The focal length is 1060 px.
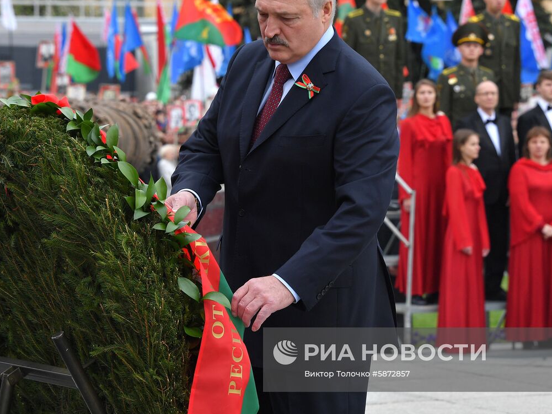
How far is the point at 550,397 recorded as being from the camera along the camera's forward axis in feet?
21.4

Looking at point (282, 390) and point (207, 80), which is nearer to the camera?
point (282, 390)

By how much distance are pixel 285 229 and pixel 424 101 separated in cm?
586

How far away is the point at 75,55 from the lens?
20875 mm

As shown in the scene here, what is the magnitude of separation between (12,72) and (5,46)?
5.18 metres

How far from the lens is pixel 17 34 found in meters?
34.1

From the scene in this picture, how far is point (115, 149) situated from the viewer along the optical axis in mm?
2521

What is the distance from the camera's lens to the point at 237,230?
306 cm

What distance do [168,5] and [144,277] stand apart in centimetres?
3894

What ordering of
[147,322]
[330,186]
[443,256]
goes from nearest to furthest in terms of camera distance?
[147,322]
[330,186]
[443,256]

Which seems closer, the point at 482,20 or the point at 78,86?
the point at 482,20

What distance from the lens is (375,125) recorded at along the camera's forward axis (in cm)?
285

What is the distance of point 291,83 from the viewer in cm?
298

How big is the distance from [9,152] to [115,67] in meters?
28.1

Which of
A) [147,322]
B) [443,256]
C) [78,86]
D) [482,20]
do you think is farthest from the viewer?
[78,86]

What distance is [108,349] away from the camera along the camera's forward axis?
2.39m

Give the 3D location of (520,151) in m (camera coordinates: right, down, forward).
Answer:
(2.03, -0.46, 8.79)

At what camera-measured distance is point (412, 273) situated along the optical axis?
340 inches

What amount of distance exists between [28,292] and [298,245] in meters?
0.76

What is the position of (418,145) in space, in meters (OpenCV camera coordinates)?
(1.16, -0.50, 8.63)

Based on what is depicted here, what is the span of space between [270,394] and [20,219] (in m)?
0.89

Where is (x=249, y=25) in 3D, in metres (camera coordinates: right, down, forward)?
(-0.78, -5.39, 31.26)

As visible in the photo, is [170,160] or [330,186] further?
[170,160]
